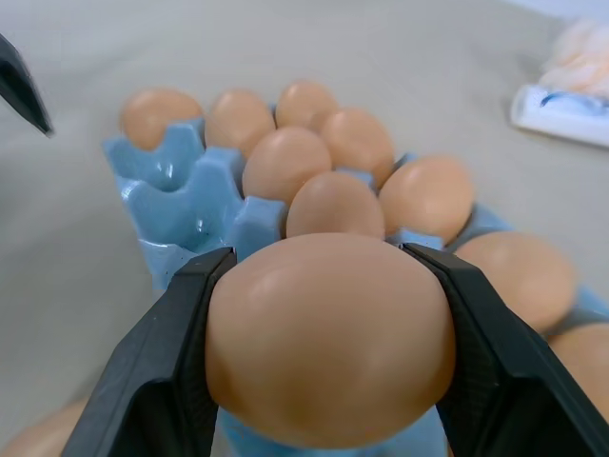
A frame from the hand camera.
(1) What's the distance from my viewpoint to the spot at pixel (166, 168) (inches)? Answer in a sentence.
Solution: The camera is separated from the spot at pixel (166, 168) by 8.0 in.
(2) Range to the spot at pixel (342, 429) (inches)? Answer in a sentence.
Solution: In this image, the depth of the spot at pixel (342, 429) is roughly 2.4 in.
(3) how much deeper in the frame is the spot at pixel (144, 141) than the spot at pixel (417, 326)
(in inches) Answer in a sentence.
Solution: The extra depth of the spot at pixel (144, 141) over the spot at pixel (417, 326) is 5.4 in.
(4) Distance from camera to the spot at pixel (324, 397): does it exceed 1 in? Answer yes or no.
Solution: yes
